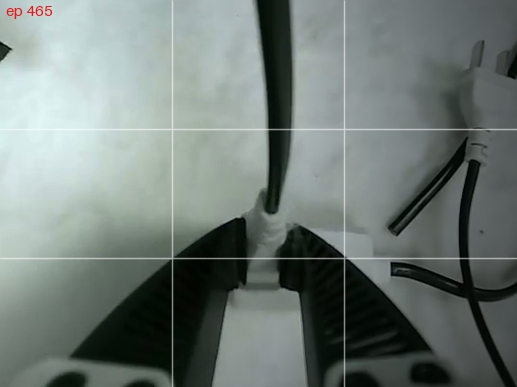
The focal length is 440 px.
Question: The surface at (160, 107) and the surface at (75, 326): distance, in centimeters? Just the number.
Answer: 7.8

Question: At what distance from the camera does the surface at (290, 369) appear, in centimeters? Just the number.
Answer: 14.3

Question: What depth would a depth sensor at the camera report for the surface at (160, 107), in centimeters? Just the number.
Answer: 16.0

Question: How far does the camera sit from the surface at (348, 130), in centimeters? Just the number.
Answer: 16.2

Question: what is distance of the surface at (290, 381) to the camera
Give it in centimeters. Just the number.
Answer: 14.2

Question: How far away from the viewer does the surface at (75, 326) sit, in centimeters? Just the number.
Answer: 14.1

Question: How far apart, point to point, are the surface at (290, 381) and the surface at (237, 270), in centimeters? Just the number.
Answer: 4.6

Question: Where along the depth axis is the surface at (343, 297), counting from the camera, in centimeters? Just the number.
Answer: 10.1

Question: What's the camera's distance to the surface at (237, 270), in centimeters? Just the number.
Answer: 12.2

